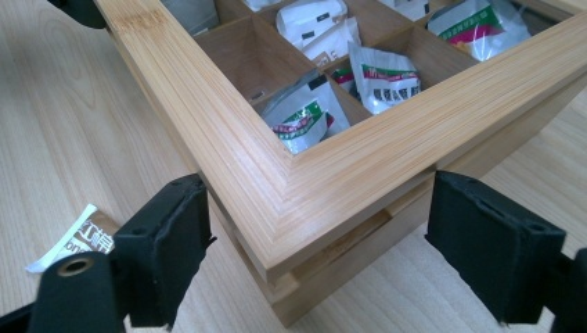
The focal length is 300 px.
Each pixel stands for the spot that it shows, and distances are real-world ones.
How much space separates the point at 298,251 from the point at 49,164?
0.799 ft

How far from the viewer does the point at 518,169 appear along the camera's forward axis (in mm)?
206

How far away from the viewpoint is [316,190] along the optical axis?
3.08 inches

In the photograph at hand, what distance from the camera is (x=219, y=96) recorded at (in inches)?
3.78

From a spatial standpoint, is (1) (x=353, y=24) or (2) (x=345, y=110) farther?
(1) (x=353, y=24)

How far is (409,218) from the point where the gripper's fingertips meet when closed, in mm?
58

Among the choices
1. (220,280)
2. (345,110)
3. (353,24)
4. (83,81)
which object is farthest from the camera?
(83,81)

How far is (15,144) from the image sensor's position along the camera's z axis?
23.8 cm

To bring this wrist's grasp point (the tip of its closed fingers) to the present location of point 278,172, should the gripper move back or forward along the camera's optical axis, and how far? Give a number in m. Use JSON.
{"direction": "back", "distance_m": 0.031}

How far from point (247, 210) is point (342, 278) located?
0.324 feet

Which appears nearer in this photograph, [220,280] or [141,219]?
[141,219]

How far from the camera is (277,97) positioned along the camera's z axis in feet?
0.48

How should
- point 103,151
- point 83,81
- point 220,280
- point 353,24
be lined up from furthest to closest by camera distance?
point 83,81 > point 103,151 > point 353,24 > point 220,280

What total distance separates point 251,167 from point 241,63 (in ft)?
0.48

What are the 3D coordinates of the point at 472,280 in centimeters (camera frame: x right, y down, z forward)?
(4.7, 3.0, 7.8)

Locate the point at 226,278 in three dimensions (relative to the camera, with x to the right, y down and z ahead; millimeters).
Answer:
(-39, 65, 174)

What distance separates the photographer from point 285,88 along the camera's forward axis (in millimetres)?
148

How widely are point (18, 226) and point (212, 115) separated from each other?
0.652 feet

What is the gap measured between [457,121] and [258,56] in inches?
5.95

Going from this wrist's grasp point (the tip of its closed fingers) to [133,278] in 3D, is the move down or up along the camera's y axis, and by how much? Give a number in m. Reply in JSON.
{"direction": "down", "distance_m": 0.017}

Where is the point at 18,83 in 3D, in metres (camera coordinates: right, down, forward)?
(-0.256, -0.077, 0.279)

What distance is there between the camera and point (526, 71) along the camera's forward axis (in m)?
0.11

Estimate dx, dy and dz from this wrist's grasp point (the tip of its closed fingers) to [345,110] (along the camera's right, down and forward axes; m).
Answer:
(0.017, -0.034, 0.035)

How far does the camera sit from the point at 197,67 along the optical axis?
4.19 inches

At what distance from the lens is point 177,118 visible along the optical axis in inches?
3.58

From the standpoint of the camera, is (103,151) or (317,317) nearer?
(317,317)

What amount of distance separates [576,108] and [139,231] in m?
0.31
